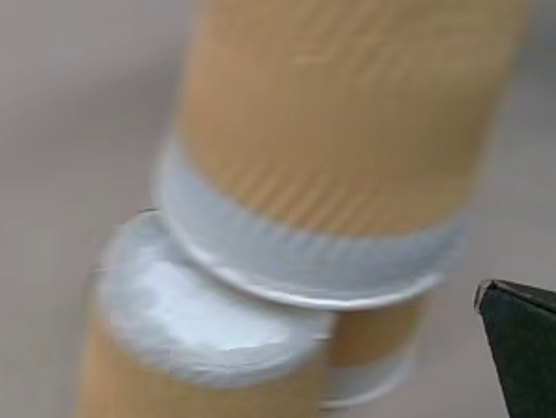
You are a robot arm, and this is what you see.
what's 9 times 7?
63

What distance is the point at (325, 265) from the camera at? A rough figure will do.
153 mm

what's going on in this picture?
a blurry close-up of tan, cup-like objects with whitish rims, one sitting above the others, with a dark object at the right edge.

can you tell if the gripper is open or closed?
not clear from this view

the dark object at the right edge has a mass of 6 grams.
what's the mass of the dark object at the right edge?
6 grams

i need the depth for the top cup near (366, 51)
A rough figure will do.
132 mm

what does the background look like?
it's a plain, blurry greyish surface.

